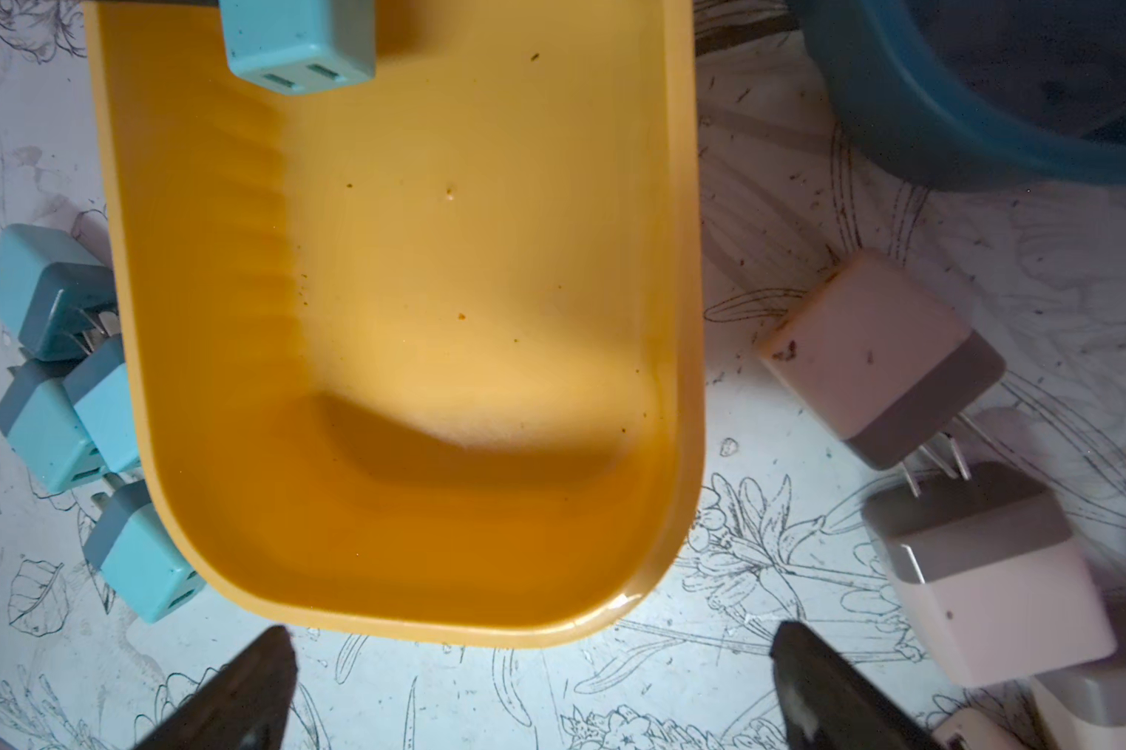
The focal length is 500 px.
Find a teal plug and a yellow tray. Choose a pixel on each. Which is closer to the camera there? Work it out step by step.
Teal plug: at (296, 15), depth ≈ 13.7 cm
Yellow tray: at (409, 256), depth ≈ 19.3 cm
Comparison: 13.7 < 19.3
Closer: teal plug
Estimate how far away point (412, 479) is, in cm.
20.2
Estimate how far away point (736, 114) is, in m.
0.161
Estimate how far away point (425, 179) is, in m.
0.189
